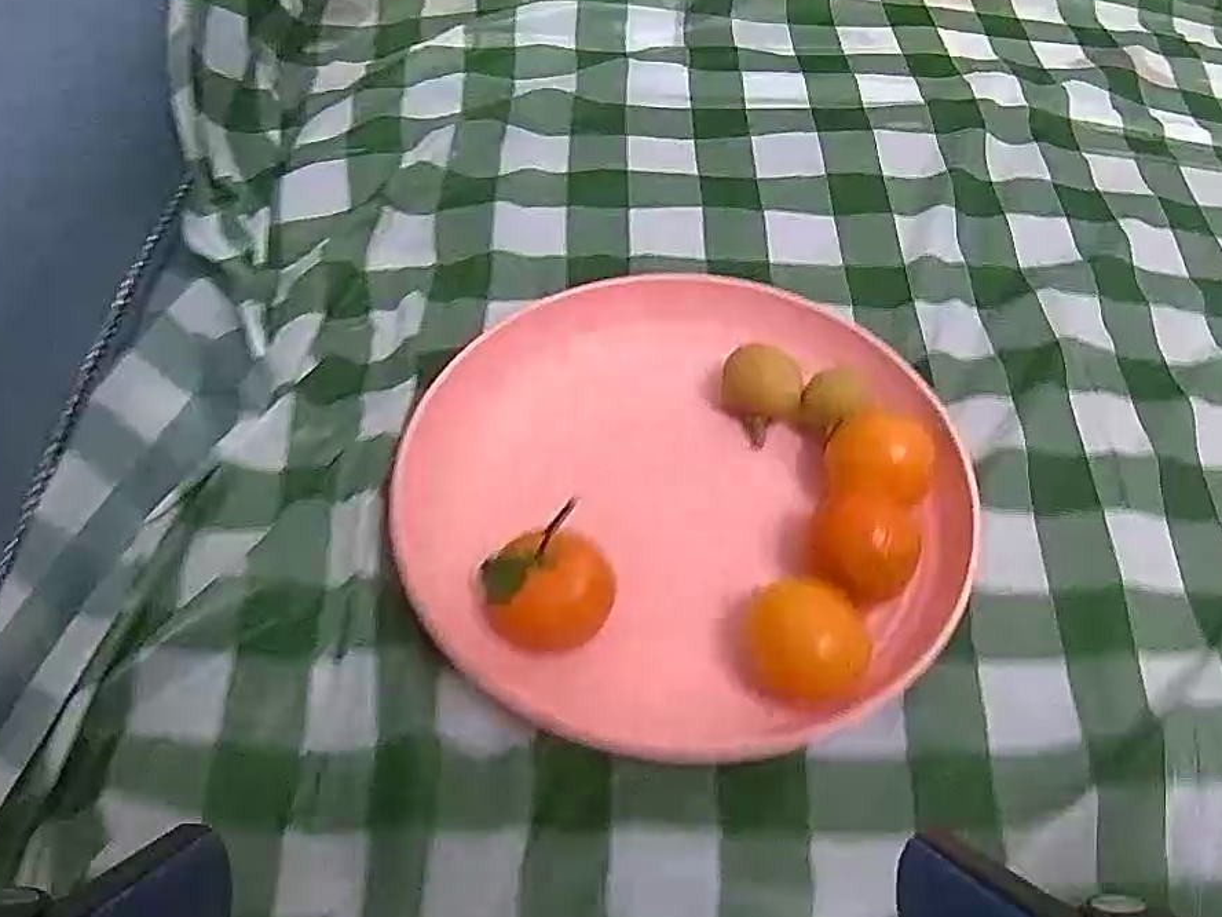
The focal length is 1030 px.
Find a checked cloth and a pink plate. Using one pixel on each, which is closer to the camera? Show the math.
Checked cloth: pixel (1078, 83), depth: about 48.1 cm
Pink plate: pixel (597, 415), depth: about 38.0 cm
Comparison: 38.0 < 48.1
Closer to the camera: pink plate
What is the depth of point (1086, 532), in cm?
34.4
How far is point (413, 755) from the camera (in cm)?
30.9
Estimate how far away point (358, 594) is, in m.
0.336
